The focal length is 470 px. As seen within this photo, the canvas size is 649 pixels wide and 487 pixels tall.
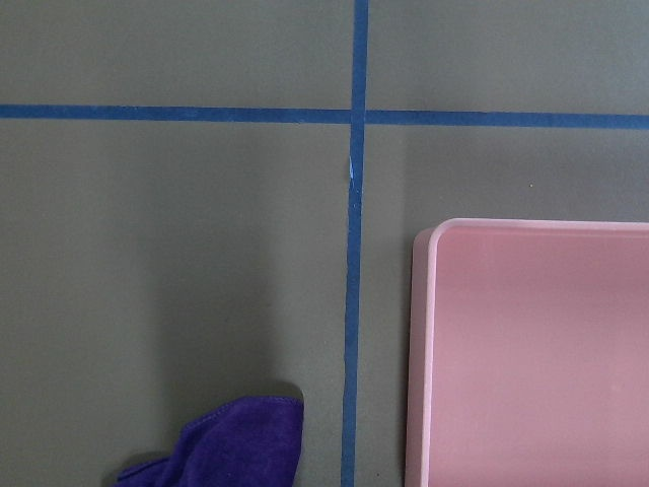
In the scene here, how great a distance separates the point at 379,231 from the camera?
34.5 cm

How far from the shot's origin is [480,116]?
339 millimetres

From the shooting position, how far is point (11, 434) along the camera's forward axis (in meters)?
0.359

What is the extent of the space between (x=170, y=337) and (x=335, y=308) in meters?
0.125

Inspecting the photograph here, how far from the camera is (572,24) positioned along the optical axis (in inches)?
13.14

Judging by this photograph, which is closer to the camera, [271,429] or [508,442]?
[271,429]

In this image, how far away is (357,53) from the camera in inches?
13.29

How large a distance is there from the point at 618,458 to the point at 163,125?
0.418 meters

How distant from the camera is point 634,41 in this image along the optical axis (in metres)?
0.334

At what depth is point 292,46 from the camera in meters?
0.338

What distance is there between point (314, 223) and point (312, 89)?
9.7 cm

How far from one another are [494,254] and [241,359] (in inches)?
7.98

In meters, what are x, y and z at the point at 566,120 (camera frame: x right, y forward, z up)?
(0.174, 0.338, 0.088)

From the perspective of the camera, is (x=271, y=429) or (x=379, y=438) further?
(x=379, y=438)

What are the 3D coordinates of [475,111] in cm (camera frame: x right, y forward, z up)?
(10.8, 33.9, 9.5)

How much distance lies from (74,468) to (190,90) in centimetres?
30.0

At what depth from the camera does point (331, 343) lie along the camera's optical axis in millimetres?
351

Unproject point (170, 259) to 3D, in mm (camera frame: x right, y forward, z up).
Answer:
(-115, 349, -13)

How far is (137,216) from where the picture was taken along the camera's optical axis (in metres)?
0.347

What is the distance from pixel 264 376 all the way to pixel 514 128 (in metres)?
0.260

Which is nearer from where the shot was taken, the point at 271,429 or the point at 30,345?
the point at 271,429
